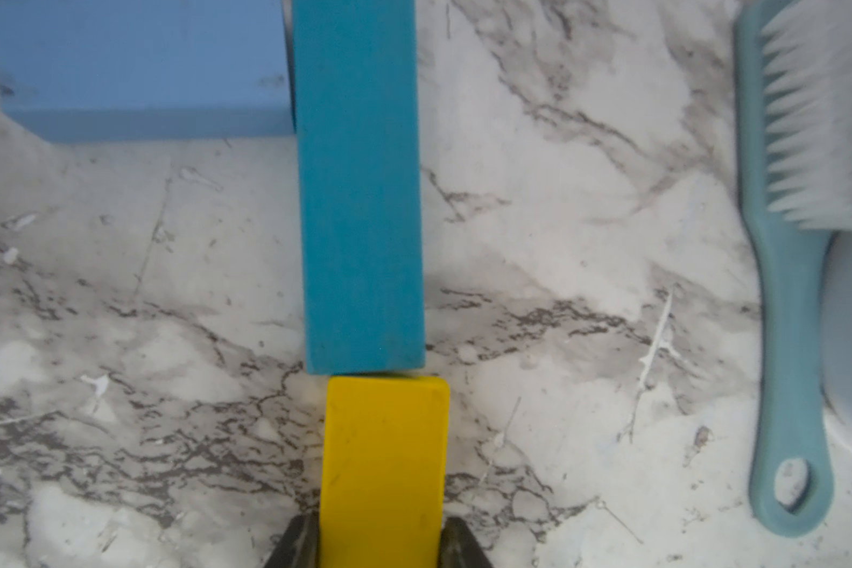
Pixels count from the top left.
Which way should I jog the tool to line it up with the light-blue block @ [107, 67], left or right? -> left
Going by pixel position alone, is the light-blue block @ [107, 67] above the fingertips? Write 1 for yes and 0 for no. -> 1
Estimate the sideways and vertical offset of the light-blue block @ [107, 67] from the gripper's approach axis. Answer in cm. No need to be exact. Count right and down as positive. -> (-6, -10)
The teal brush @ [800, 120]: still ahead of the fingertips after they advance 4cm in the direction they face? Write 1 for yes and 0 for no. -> 1
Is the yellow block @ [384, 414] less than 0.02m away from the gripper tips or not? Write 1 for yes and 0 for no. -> 0
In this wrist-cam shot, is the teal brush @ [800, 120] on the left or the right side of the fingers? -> right
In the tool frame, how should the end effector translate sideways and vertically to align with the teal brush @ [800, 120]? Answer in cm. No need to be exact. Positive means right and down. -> (13, -9)
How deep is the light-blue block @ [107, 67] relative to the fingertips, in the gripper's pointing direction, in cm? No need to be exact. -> 3
